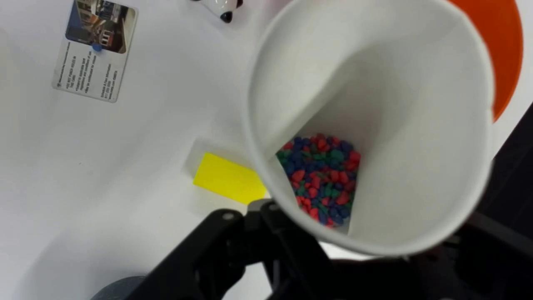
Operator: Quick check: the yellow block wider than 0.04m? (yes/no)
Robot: No
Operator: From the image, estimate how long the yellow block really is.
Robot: 0.058m
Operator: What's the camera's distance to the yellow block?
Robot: 0.249m
